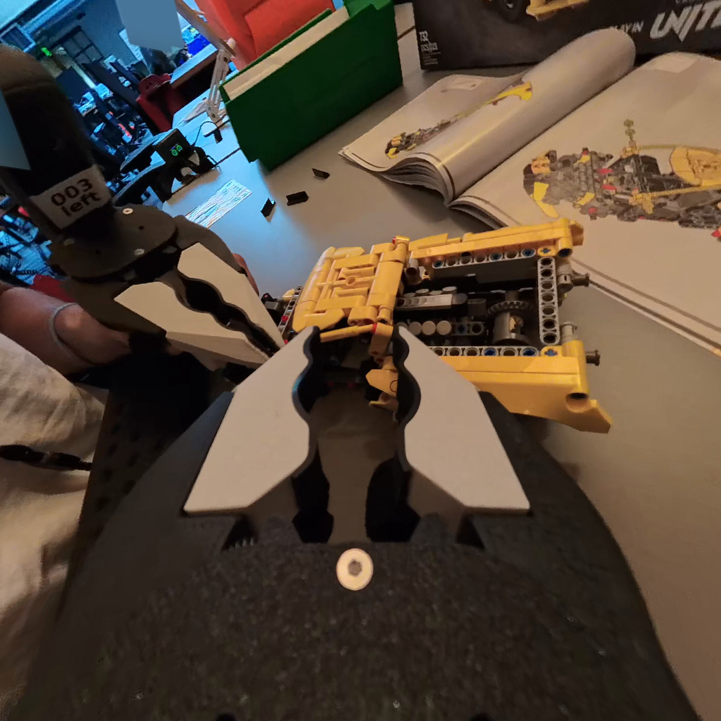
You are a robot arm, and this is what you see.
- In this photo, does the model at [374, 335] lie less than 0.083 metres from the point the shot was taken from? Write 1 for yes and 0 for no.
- 0
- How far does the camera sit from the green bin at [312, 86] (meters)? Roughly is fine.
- It's roughly 0.45 metres from the lens.
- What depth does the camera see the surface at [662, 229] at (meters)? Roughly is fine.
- Somewhere near 0.19 metres.
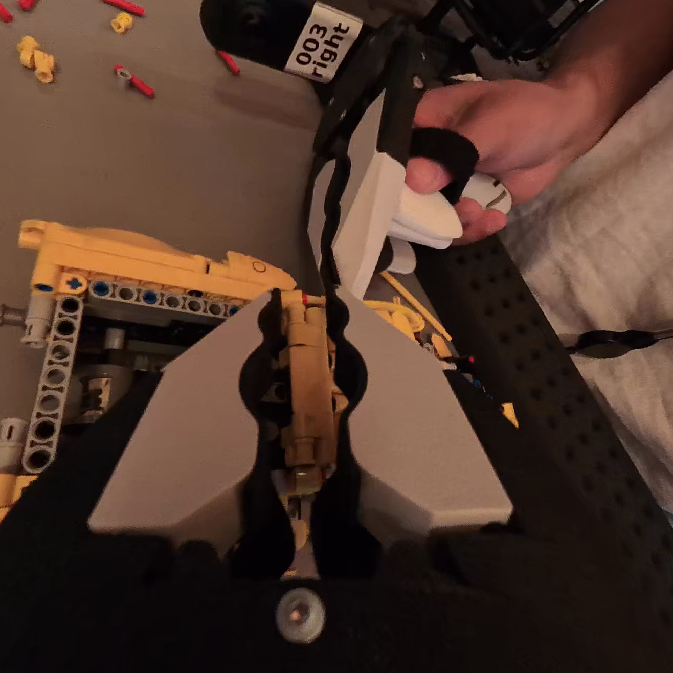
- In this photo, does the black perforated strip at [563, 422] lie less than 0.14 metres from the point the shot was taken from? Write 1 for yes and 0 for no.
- 0
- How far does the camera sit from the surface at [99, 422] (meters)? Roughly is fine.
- It's roughly 0.08 metres from the lens.
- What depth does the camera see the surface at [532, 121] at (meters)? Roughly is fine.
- Somewhere near 0.22 metres.
